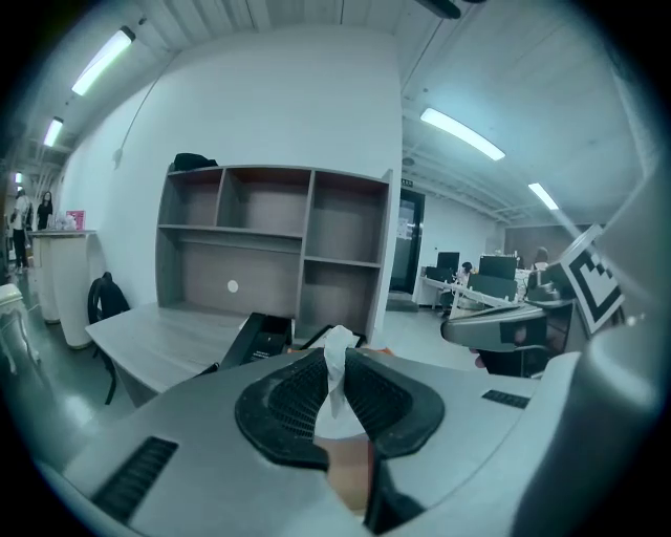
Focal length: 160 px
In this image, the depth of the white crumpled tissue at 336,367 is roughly 3.8 inches.
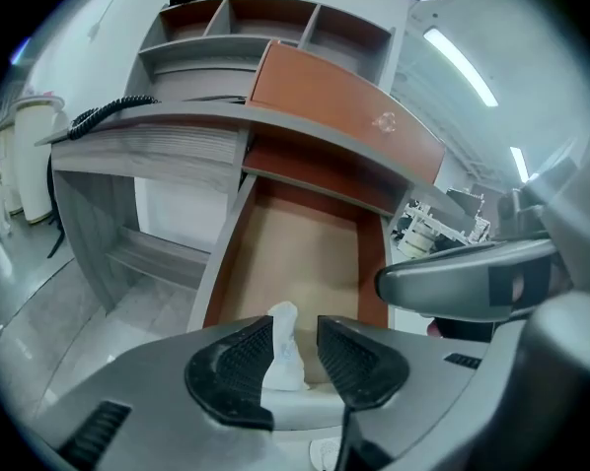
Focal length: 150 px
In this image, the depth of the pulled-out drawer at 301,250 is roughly 8.0 inches.
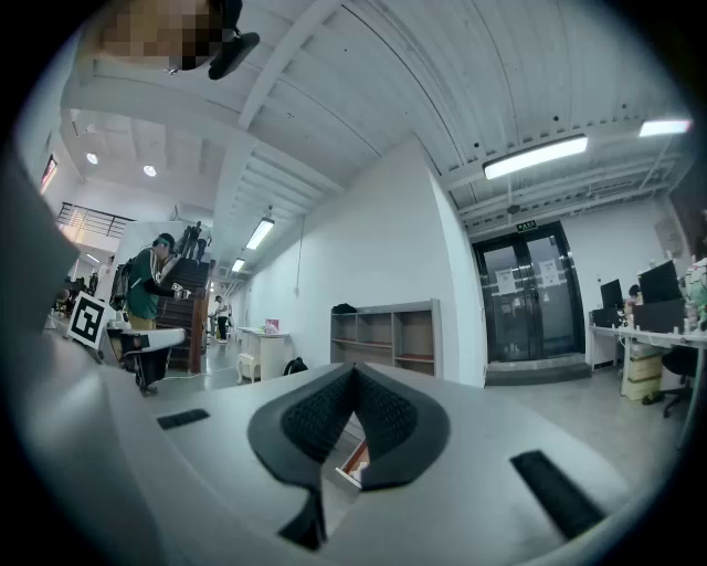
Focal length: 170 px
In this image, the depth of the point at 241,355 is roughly 73.8 inches.
